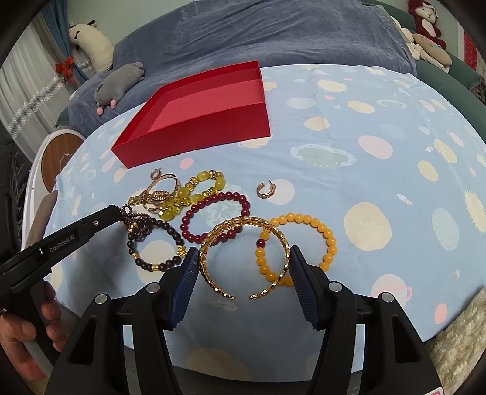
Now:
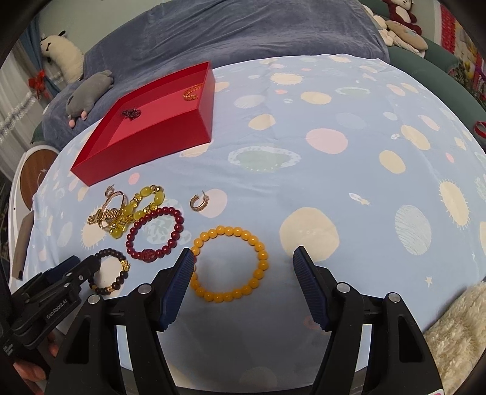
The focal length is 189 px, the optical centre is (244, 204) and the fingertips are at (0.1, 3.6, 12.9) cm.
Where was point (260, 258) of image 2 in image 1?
[329, 244]
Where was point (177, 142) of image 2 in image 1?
[234, 133]
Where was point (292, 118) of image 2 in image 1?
[344, 123]
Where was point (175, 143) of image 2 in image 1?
[231, 134]
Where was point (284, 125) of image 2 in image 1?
[338, 128]
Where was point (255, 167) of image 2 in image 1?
[318, 163]
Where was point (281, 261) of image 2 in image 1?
[346, 248]
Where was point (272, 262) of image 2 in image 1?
[339, 248]
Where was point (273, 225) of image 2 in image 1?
[338, 216]
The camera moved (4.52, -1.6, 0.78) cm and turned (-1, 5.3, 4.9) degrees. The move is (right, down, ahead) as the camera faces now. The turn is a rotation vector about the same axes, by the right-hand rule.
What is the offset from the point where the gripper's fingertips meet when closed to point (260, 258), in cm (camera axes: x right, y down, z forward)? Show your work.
Same point in image 1: (329, 244)
Lens distortion: too large to triangulate
Depth by eye ≈ 13.6 cm
Right of the camera = (x - centre x) * depth / focal length = (260 - 244) * 13.6 / 189 = 1.2 cm
Down from the camera = (y - centre y) * depth / focal length = (258 - 204) * 13.6 / 189 = 3.9 cm
Offset = (right, down, depth) - fingertips = (1.2, 3.9, 13.6) - (0.1, 3.6, 12.9) = (1.1, 0.3, 0.7) cm
Between the fingers? maybe
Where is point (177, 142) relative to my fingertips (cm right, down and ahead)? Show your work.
Same point in image 1: (234, 133)
Lens distortion: too large to triangulate
Depth by eye ≈ 21.2 cm
Right of the camera ≈ -8.1 cm
Down from the camera ≈ -7.5 cm
Offset = (right, down, depth) - fingertips = (-8.1, -7.5, 21.2) - (0.1, 3.6, 12.9) = (-8.2, -11.1, 8.3) cm
Between the fingers? no
